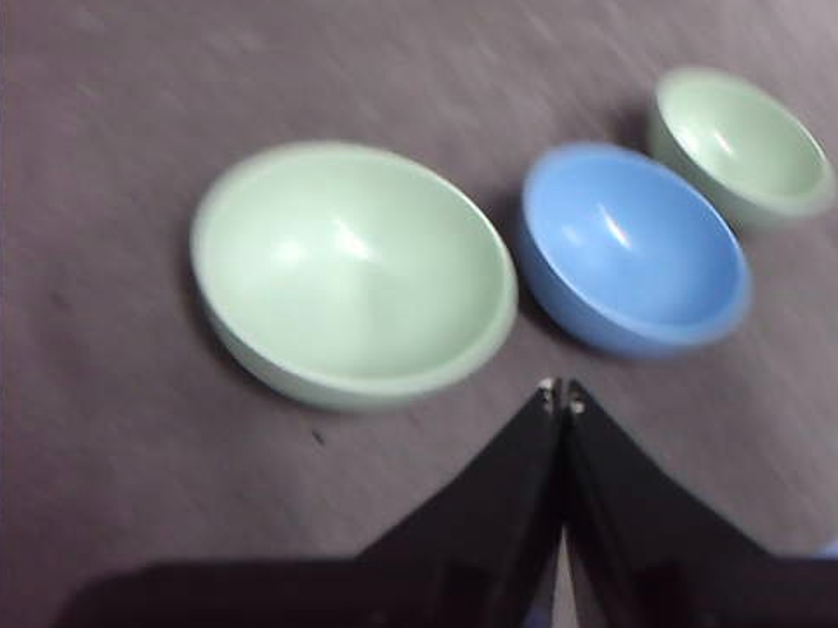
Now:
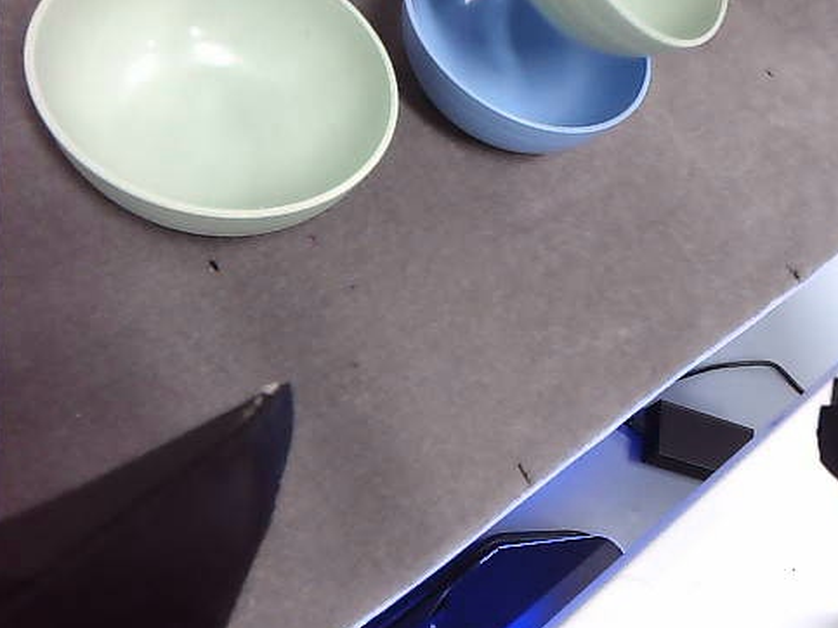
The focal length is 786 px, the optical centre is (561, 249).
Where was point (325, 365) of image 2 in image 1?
hidden
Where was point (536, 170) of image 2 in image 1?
[630, 376]
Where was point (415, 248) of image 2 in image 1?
hidden
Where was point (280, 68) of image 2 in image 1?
[406, 260]
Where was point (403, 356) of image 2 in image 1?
hidden
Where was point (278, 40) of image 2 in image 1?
[408, 236]
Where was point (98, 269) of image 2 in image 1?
[217, 431]
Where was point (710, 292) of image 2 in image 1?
[804, 518]
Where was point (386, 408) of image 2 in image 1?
hidden
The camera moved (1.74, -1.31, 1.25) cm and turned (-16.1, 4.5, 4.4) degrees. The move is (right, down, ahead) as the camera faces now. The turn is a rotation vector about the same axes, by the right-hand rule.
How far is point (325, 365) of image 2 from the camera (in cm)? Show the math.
Match in image 1: hidden, so can't triangulate
Depth by eye ≈ 33.2 cm
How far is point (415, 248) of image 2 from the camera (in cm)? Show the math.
Match in image 1: hidden, so can't triangulate
Depth by eye ≈ 37.7 cm
